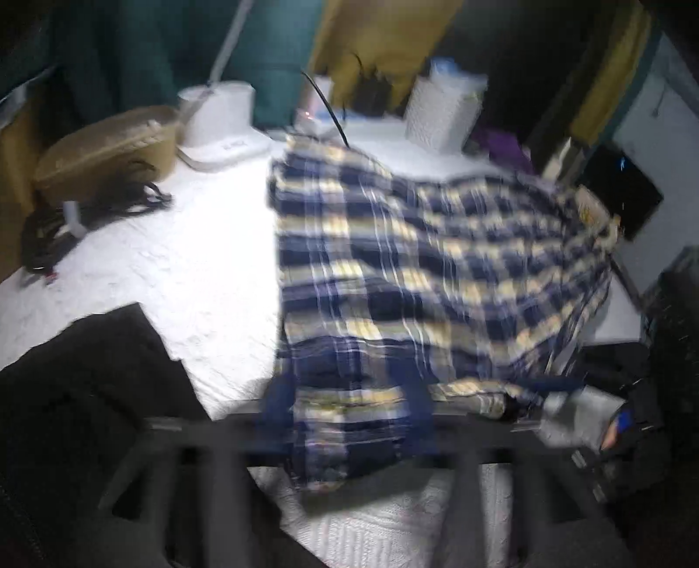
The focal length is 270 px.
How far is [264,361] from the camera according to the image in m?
0.130

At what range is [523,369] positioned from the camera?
14.1 centimetres

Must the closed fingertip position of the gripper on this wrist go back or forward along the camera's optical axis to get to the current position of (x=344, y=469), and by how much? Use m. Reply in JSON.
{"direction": "back", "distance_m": 0.043}

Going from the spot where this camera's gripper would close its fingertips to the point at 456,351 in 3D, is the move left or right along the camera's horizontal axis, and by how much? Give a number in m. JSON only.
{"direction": "right", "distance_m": 0.066}

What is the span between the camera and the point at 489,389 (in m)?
0.123

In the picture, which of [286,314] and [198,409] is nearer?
[198,409]

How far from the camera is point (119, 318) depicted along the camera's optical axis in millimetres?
105

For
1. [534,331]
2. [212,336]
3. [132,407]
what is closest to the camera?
[132,407]

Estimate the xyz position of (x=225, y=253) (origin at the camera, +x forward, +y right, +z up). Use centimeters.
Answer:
(16.6, -8.2, 2.5)

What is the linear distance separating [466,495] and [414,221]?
7.95 inches

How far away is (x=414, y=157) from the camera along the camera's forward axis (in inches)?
14.16

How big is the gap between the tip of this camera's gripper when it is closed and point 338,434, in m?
0.043

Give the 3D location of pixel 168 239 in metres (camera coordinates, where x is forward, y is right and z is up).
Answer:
(0.159, -0.130, 0.037)

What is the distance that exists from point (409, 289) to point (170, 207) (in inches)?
7.90

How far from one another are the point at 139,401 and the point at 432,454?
11.8 cm

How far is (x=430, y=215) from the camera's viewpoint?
0.757 feet

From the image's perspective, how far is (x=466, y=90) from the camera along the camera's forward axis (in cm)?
31.6

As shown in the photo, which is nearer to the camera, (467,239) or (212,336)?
(212,336)

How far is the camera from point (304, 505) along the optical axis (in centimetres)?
8.5

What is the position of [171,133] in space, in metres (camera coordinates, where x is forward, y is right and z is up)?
(0.186, -0.175, 0.156)

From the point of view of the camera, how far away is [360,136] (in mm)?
364

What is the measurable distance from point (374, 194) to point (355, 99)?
253mm

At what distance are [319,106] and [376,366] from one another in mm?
377

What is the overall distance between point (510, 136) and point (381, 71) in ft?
1.031

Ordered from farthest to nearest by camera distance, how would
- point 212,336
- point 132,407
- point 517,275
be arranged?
point 517,275, point 212,336, point 132,407

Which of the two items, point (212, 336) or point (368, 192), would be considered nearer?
point (212, 336)

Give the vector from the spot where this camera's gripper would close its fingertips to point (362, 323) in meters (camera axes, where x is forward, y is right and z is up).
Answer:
(0.015, 0.009, 0.016)
